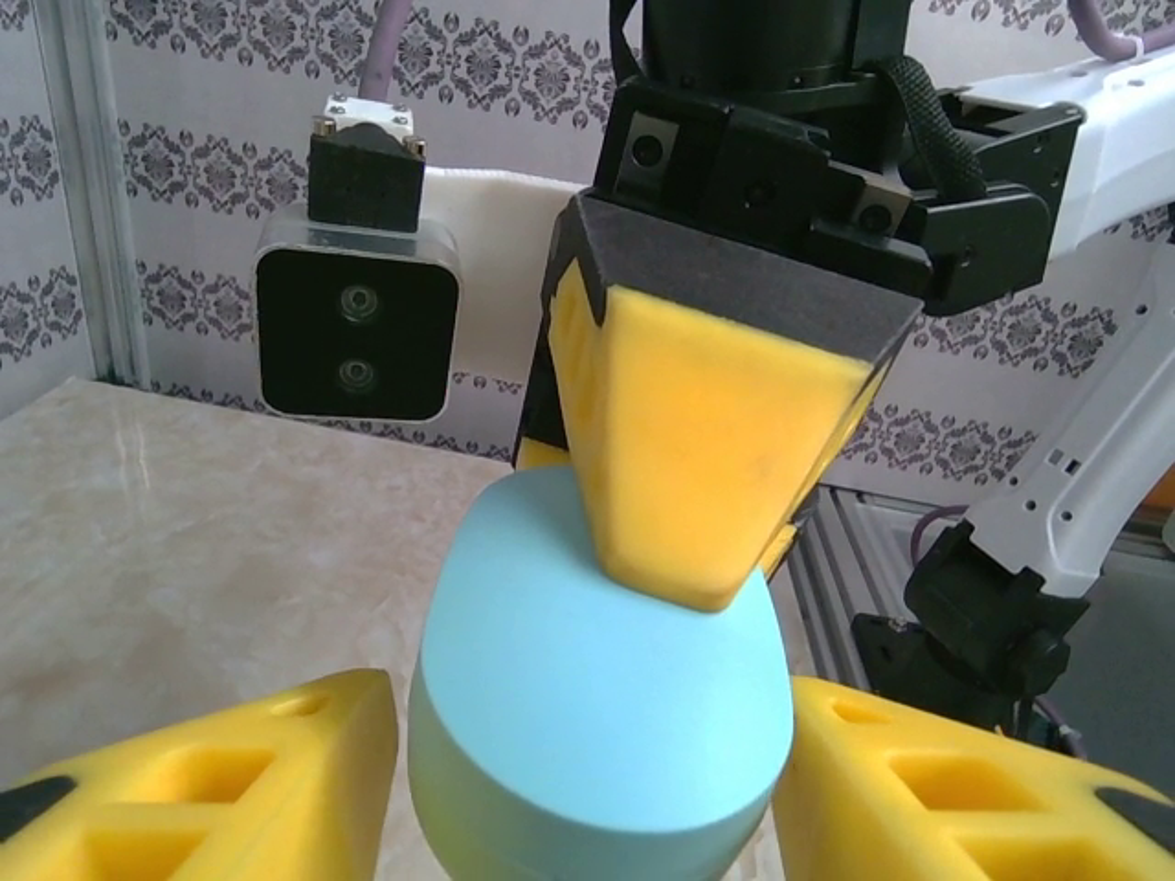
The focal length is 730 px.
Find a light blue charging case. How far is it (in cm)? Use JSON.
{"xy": [601, 725], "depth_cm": 6.6}
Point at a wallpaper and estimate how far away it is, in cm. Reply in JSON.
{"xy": [223, 81], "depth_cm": 63.7}
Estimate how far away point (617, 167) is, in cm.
14.0
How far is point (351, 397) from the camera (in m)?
0.163
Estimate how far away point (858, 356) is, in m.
0.091
